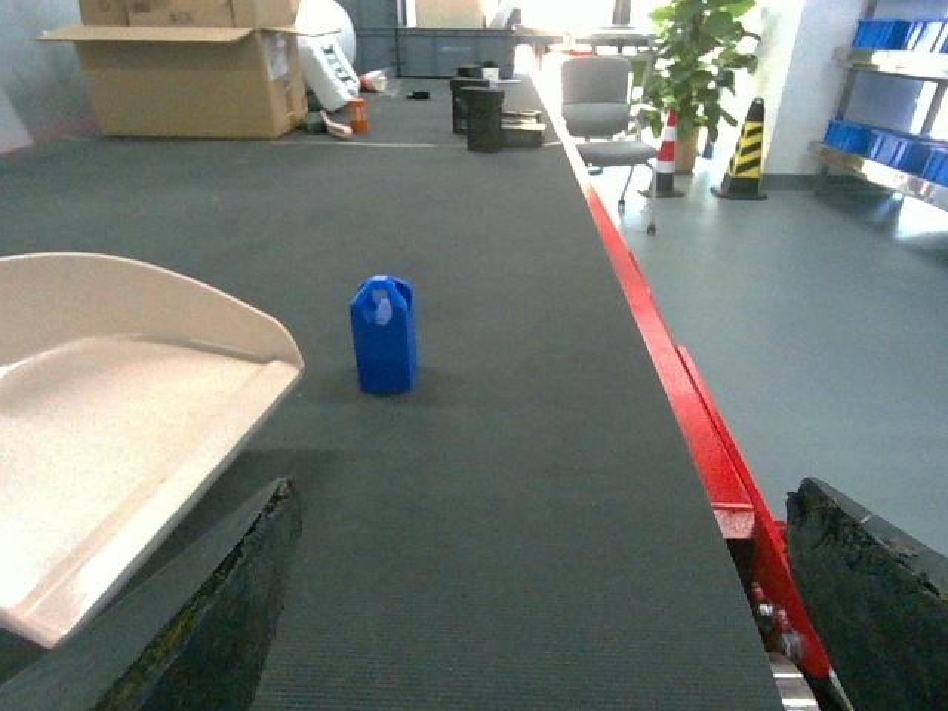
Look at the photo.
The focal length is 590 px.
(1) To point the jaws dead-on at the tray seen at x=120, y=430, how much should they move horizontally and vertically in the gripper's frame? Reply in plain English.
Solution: To center the tray seen at x=120, y=430 on the tool axis, the gripper moves 0.229 m left and 0.137 m down.
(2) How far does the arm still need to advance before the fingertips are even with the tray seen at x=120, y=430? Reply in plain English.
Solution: The approach-axis offset between the TCP and the tray seen at x=120, y=430 is 0.203 m.
